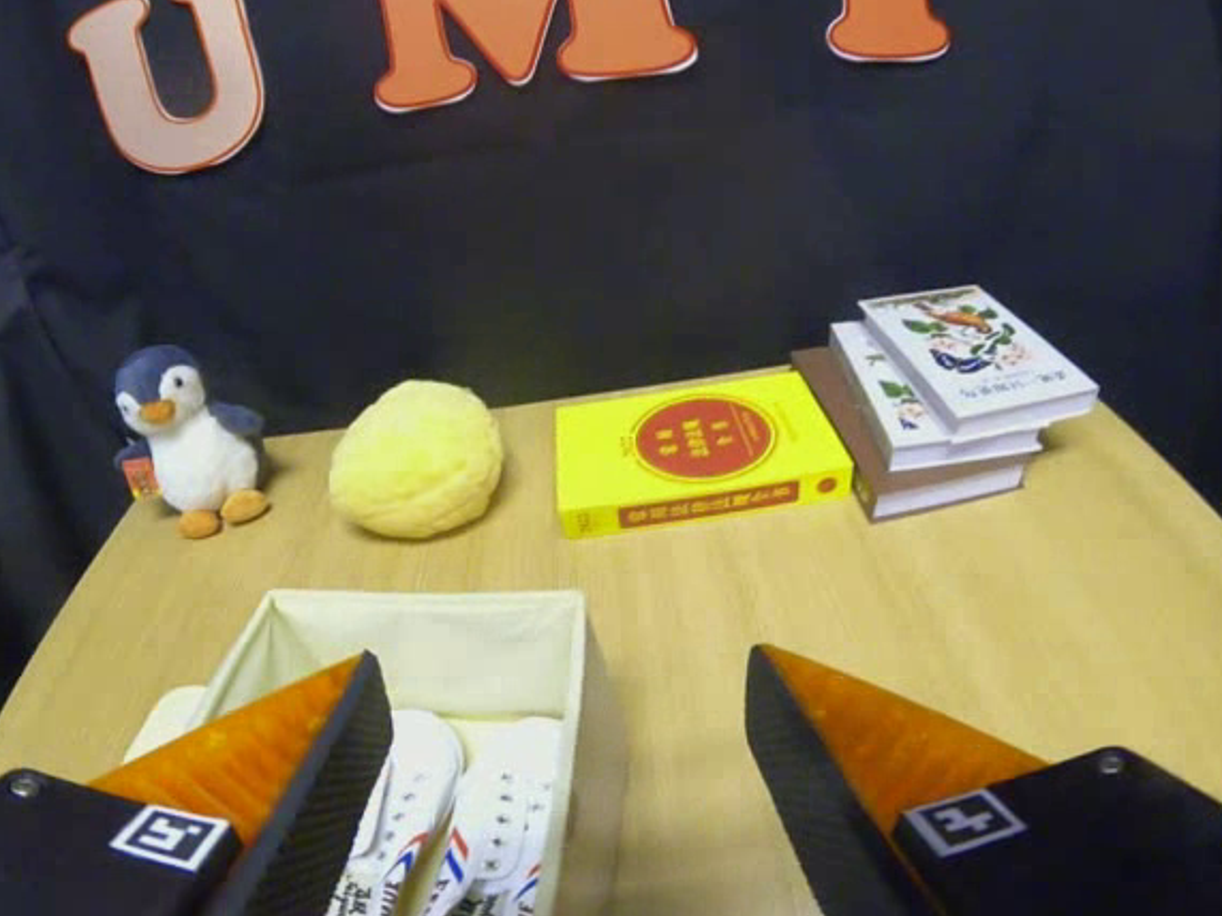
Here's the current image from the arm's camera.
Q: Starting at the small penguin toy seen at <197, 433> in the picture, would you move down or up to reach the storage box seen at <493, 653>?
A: down
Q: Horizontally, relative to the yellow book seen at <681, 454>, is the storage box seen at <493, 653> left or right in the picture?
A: left
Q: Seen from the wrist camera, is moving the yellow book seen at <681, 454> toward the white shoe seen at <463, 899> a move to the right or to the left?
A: left
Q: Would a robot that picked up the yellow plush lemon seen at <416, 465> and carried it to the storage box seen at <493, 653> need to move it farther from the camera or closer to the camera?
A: closer
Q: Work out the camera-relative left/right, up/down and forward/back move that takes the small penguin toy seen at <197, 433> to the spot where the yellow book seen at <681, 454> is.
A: right: 48.7 cm, then down: 1.3 cm, then back: 4.2 cm
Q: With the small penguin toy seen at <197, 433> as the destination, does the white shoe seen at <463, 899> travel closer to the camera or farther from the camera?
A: farther
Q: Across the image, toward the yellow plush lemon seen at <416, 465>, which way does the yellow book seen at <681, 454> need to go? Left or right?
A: left
